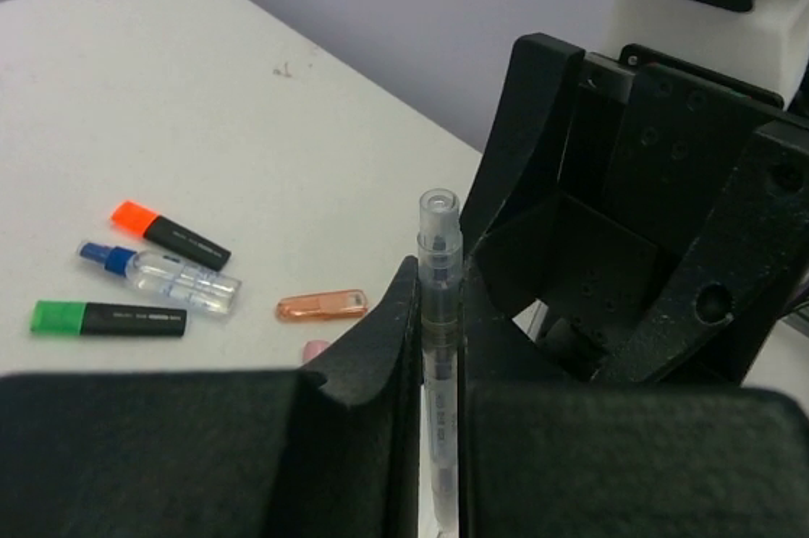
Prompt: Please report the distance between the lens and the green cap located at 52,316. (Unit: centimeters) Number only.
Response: 42.3

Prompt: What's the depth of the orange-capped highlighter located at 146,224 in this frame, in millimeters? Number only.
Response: 509

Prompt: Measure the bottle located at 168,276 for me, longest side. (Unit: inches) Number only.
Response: 5.0

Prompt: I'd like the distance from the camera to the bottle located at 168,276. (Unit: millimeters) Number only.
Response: 475

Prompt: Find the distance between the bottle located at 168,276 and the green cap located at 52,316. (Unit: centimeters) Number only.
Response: 8.3

